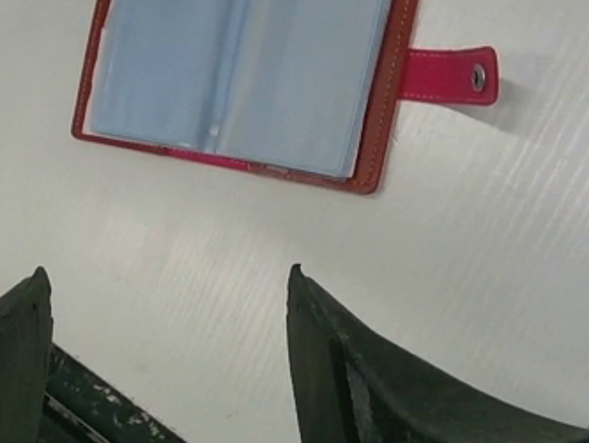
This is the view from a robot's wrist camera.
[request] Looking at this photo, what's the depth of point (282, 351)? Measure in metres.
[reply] The depth of point (282, 351) is 0.310 metres.
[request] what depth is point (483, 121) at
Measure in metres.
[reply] Measured from the camera, point (483, 121) is 0.286 metres away.
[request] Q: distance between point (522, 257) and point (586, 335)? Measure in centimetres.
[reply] The actual distance between point (522, 257) and point (586, 335) is close to 3.5 centimetres.
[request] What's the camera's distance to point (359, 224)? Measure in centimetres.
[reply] In camera coordinates, point (359, 224) has a depth of 30.0 centimetres.
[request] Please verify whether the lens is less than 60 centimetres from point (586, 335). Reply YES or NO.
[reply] YES
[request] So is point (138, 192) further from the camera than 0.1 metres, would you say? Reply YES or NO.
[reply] YES
